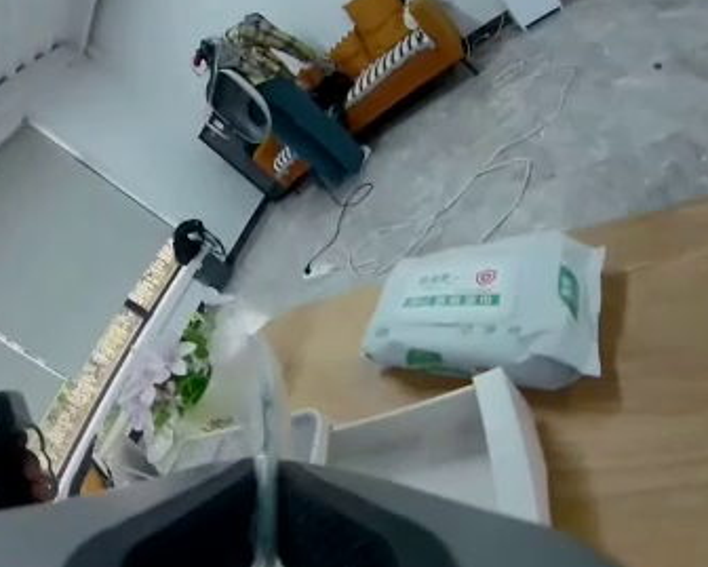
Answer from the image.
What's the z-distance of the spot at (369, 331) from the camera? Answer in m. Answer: around 0.312m
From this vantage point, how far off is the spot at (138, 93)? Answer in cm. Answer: around 269.0cm
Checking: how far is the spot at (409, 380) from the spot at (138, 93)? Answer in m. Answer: around 3.997m
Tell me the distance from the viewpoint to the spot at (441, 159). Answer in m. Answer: around 1.506m
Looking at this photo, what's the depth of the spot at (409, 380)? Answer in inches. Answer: around 12.2in
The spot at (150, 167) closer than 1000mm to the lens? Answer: no
